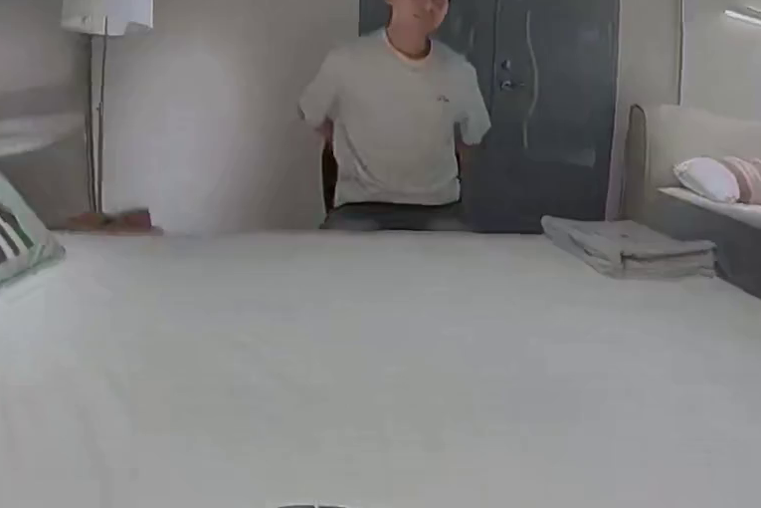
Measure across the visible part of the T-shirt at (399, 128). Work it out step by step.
Physical size: about 48.6 cm
Edge pixels: (370, 34), (423, 205)
Size in pixels = sqrt((423 - 370)^2 + (205 - 34)^2) = 179 px
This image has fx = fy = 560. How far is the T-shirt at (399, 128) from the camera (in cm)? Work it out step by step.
Distance = focal length * physical size / size in pixels = 560 * 48.6 / 179 = 152.0 cm
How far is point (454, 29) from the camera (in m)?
2.637
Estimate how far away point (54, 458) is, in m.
0.452
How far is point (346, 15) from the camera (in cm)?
259.0
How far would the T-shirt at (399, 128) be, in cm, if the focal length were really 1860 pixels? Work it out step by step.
Distance = focal length * physical size / size in pixels = 1860 * 48.6 / 179 = 505.0 cm
